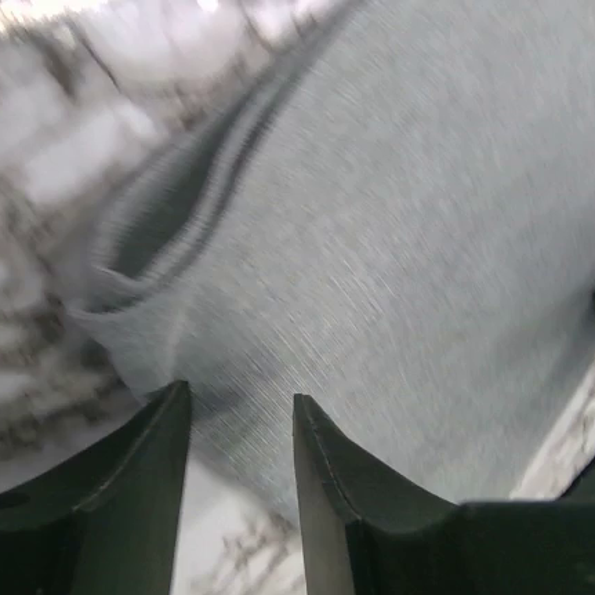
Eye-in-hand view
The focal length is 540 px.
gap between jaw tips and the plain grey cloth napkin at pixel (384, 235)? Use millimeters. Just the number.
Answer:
81
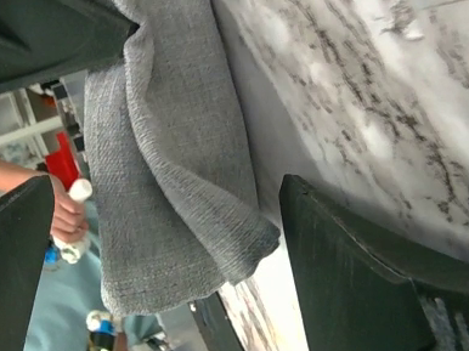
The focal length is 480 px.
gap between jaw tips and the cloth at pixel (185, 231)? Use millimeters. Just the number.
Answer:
19
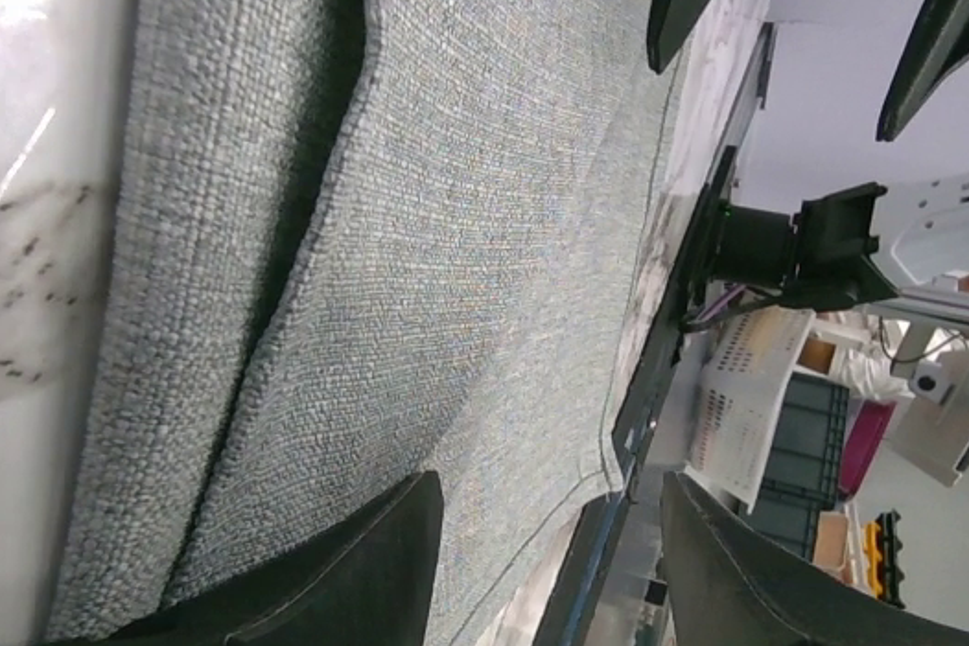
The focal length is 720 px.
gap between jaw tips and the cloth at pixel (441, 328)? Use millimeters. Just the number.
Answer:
38
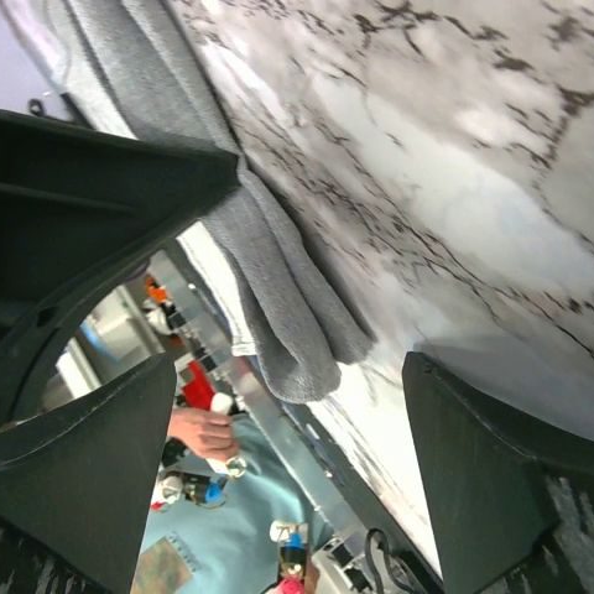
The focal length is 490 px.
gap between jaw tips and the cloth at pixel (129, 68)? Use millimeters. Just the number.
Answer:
122
